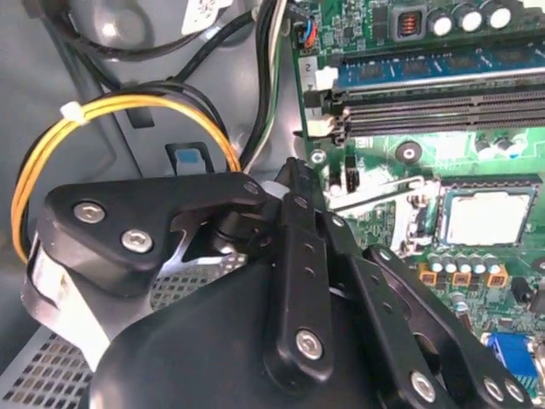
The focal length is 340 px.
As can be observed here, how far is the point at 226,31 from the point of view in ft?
0.484

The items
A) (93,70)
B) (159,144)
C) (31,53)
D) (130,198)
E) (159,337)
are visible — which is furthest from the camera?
(159,144)

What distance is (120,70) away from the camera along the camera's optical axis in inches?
6.76

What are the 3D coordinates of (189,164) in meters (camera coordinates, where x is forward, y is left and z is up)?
(0.197, 0.048, 0.022)

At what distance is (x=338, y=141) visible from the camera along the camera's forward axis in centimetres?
14.7

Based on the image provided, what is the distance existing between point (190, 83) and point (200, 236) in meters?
0.094

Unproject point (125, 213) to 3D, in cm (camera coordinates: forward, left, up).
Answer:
(7.7, 3.4, -0.3)

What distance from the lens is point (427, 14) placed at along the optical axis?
0.121 metres

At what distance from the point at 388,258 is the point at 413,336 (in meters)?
0.041

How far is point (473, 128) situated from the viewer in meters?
0.141

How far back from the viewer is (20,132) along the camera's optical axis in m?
0.135

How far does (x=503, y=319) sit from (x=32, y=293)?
254mm

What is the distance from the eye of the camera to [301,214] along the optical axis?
11.4cm

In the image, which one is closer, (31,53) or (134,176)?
(31,53)

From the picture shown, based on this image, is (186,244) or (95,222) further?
(186,244)

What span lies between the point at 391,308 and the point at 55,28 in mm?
118

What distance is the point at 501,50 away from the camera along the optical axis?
0.115 meters

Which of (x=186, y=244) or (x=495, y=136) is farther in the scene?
(x=495, y=136)

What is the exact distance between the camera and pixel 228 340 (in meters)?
0.066

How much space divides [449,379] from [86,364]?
114 mm

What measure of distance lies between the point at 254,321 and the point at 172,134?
0.465 feet

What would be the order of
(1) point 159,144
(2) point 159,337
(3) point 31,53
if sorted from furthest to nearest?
(1) point 159,144, (3) point 31,53, (2) point 159,337

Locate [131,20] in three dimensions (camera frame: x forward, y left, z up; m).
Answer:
(0.157, 0.066, 0.086)
